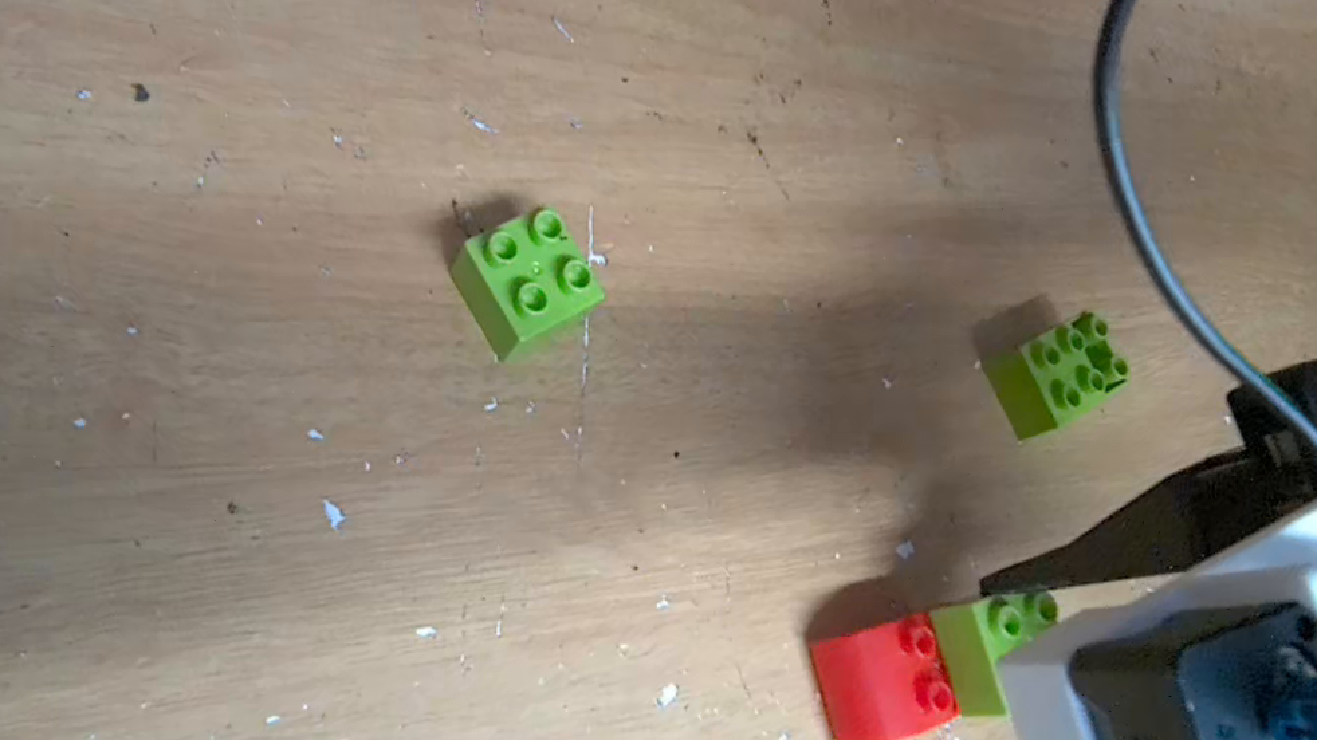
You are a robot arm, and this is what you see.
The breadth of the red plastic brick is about 3.9 cm.
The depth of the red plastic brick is 28.4 cm.
